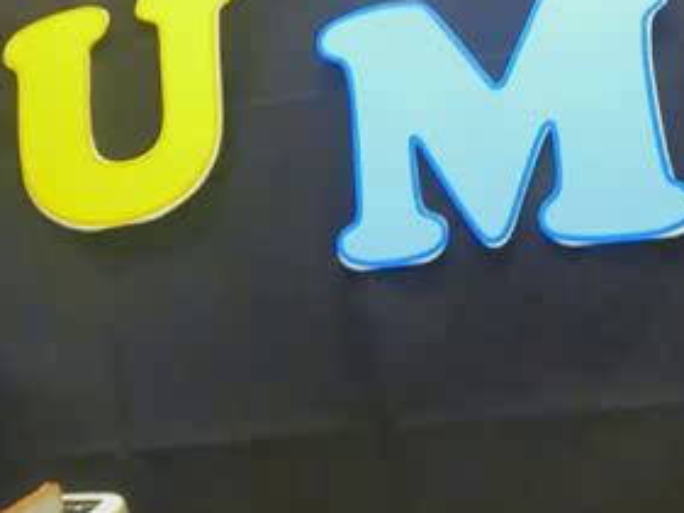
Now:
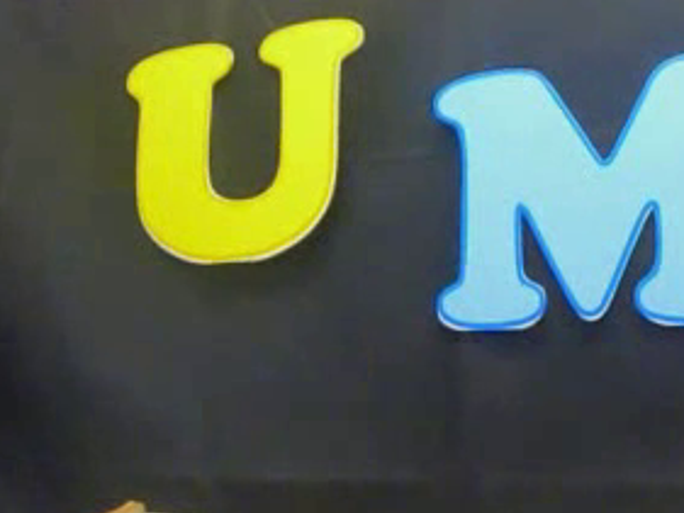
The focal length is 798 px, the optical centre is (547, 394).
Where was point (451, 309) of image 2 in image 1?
[352, 250]
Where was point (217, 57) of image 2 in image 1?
[93, 19]
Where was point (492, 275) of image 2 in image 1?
[391, 211]
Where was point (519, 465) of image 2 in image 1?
[437, 404]
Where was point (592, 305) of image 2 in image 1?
[496, 231]
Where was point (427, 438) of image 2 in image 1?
[339, 386]
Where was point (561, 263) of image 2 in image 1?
[460, 192]
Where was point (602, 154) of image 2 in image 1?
[494, 78]
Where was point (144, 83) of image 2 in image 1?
[21, 54]
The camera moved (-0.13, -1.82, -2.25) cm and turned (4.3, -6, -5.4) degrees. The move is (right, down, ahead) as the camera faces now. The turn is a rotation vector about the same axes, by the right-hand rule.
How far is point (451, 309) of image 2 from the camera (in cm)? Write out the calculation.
Match in image 1: (352, 250)
Lens distortion: too large to triangulate
Depth by eye: about 78.0 cm
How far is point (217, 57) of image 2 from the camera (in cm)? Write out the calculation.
Match in image 1: (93, 19)
Lens distortion: too large to triangulate
Depth by eye: about 77.0 cm
